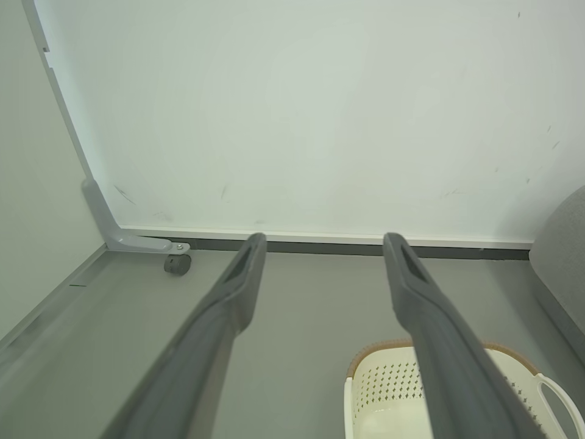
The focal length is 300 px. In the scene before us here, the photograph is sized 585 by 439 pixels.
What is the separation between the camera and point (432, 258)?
799mm

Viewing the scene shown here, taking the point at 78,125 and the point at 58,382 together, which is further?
the point at 78,125

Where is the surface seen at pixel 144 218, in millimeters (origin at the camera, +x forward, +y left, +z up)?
(824, 390, 1)

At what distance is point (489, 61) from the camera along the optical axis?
55.2 centimetres

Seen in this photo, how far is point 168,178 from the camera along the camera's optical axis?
755 millimetres

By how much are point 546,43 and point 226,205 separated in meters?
0.771

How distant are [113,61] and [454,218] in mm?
848

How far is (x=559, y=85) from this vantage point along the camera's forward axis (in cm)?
55.4

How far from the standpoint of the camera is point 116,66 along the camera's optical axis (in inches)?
24.84

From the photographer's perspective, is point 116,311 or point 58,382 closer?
point 58,382

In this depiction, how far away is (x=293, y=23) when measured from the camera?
0.562 metres

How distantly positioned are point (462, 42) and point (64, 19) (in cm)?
76.0

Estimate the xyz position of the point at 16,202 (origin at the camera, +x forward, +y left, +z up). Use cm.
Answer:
(54.8, 48.2, 2.9)

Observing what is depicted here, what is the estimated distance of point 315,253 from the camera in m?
0.834

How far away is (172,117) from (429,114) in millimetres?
555

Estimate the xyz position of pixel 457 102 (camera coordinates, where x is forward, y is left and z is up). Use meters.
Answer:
(0.597, -0.346, 0.248)

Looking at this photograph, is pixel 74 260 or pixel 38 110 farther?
pixel 74 260

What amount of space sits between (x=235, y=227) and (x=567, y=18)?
842mm

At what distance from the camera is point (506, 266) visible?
2.499ft

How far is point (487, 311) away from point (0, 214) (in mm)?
980

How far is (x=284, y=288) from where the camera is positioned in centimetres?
73.0
